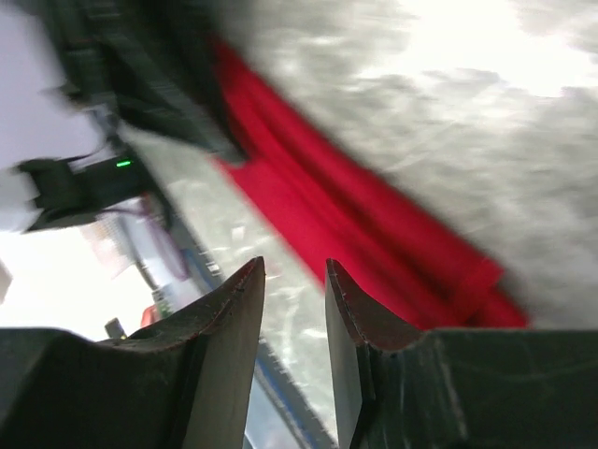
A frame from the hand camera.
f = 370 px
How far are the pincers' tips from the red cloth at (x=333, y=210)?
Answer:
0.041 m
